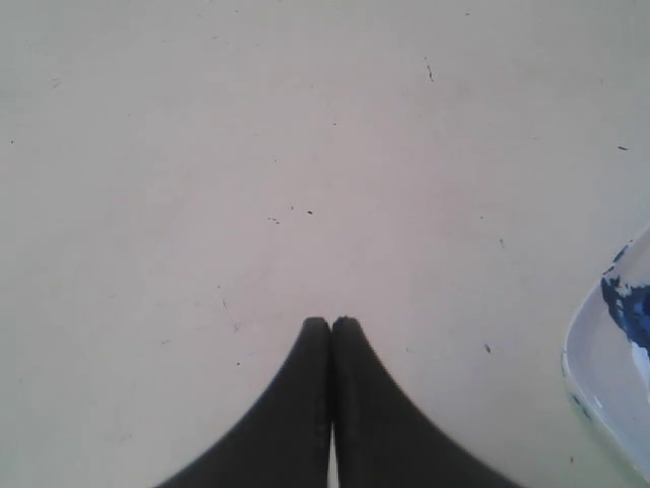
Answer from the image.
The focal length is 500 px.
**In which lateral direction, left or right, does the paint dish at column 598, row 377 sit relative to the gripper?**
Right

**In the wrist camera's image, what's the vertical gap between the paint dish at column 598, row 377 and the gripper's pointing direction? In mm, please. Don't use digits.**
Seventy-four millimetres down

**How far must you still advance to be level with the paint dish at column 598, row 377? In mm, please. Don't use digits.**
Eighty-eight millimetres

